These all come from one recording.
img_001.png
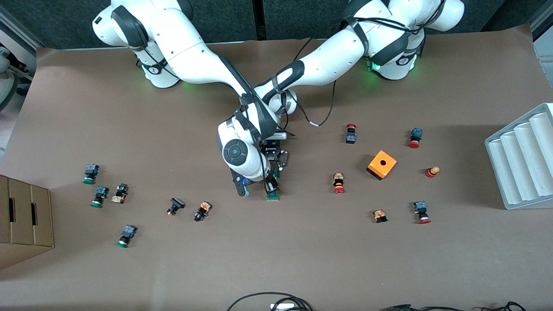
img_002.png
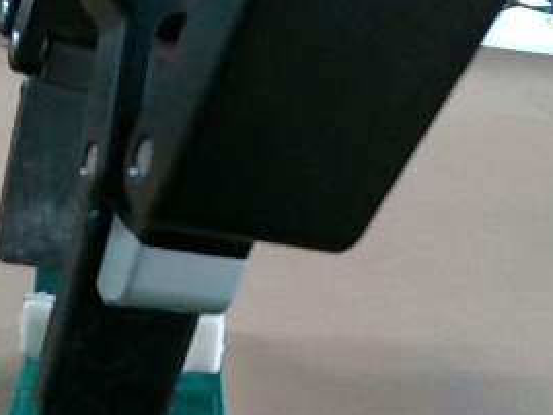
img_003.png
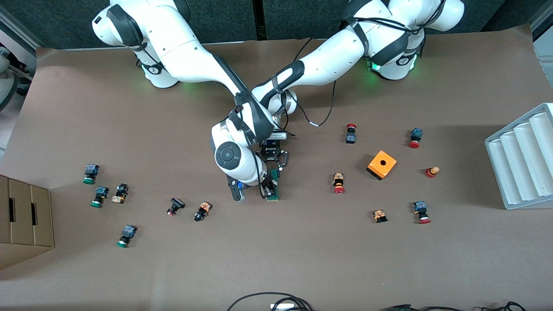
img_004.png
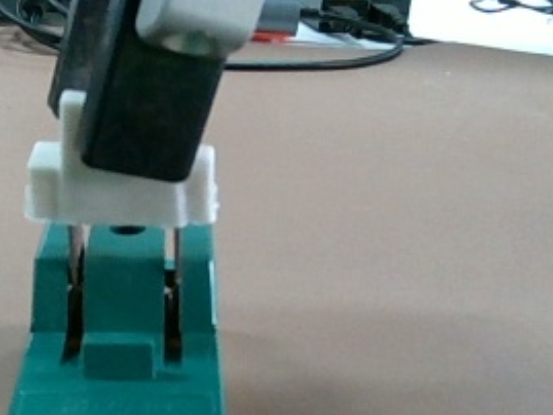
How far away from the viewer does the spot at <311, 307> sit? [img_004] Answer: around 0.256m
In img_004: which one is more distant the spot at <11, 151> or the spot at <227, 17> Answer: the spot at <11, 151>
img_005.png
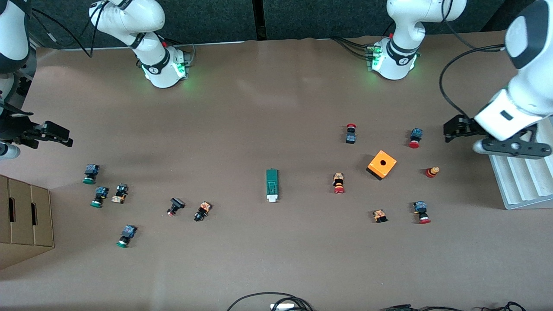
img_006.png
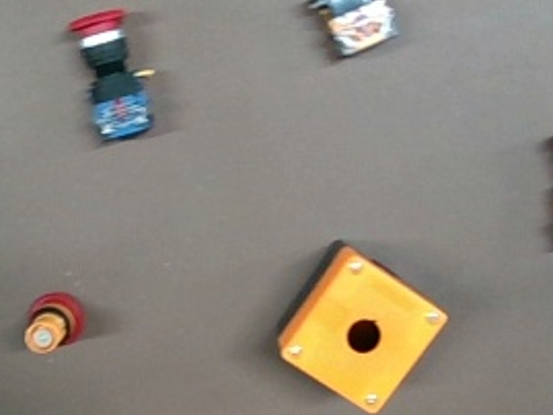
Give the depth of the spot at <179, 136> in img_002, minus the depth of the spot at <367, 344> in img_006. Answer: -0.398m
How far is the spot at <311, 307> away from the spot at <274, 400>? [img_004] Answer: around 0.052m
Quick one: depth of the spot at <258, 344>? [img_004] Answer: around 0.234m
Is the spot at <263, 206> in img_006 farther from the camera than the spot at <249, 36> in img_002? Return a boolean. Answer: true
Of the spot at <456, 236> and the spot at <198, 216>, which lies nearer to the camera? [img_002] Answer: the spot at <198, 216>
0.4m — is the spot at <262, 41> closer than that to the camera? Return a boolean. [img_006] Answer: false
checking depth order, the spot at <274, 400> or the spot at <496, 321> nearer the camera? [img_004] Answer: the spot at <274, 400>
